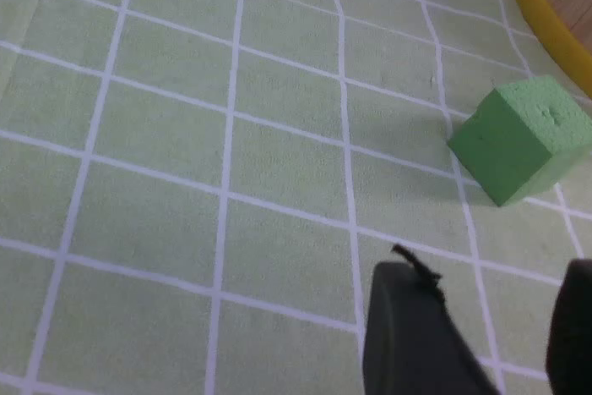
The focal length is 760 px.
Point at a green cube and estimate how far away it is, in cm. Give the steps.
Location: (527, 133)
Endpoints: (475, 179), (570, 96)
Size in pixels = sqrt((570 - 475)**2 + (179 - 96)**2) = 126 px
Real size ~ 4.9 cm
Depth = focal length * real size / size in pixels = 760 * 4.9 / 126 = 29.6 cm
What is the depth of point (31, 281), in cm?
21.6
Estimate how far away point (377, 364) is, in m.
0.11
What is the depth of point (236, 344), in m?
0.22
